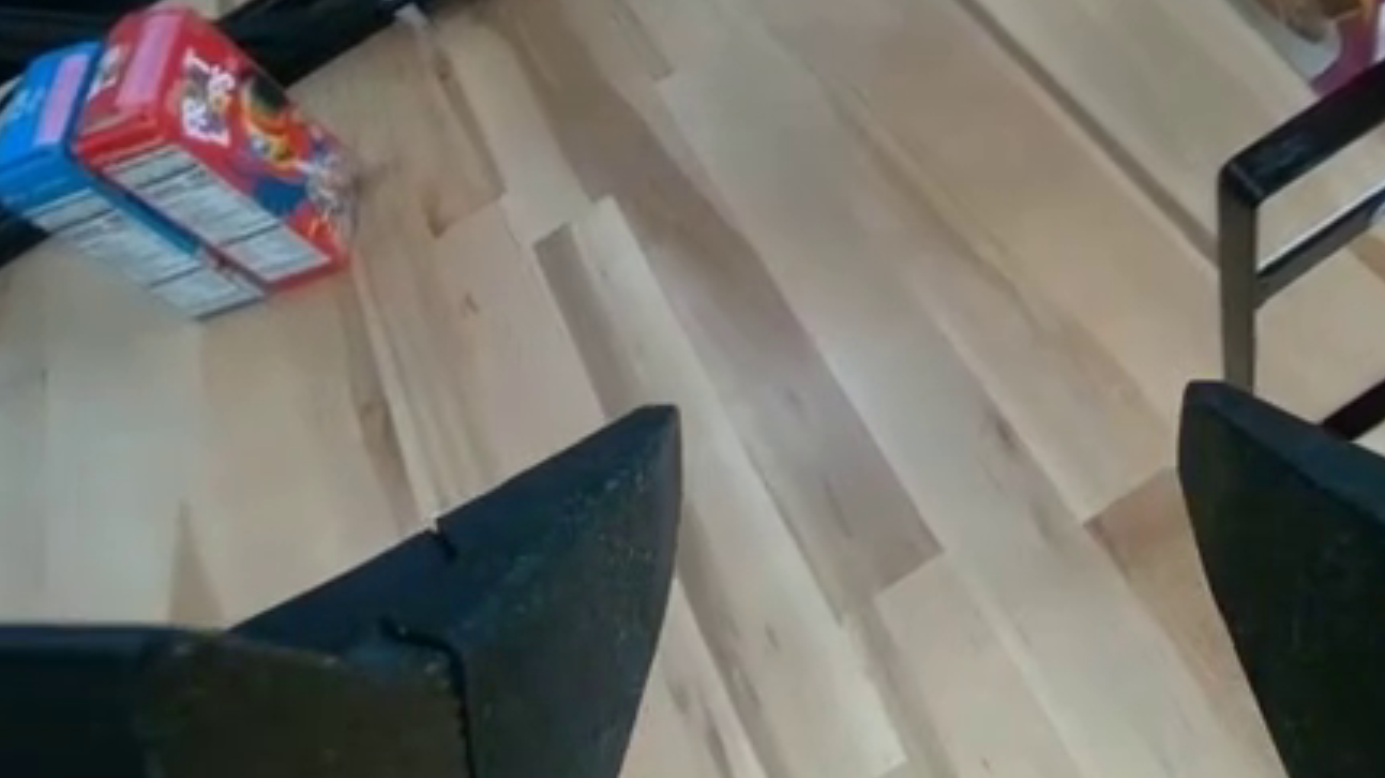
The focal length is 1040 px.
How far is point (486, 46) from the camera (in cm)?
58.1
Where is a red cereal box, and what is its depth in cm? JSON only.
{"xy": [200, 136], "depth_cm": 45.2}
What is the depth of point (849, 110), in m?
0.475
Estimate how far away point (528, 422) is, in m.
0.436
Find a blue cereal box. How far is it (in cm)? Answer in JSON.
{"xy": [33, 181], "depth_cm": 43.9}
